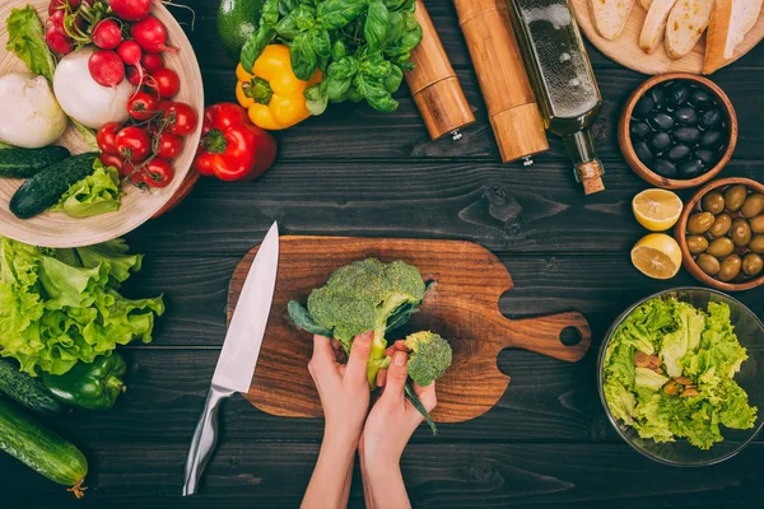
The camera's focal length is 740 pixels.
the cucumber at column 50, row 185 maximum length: 0.109 metres
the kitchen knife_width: 0.040 metres
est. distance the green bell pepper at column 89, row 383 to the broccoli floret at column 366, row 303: 0.342 metres
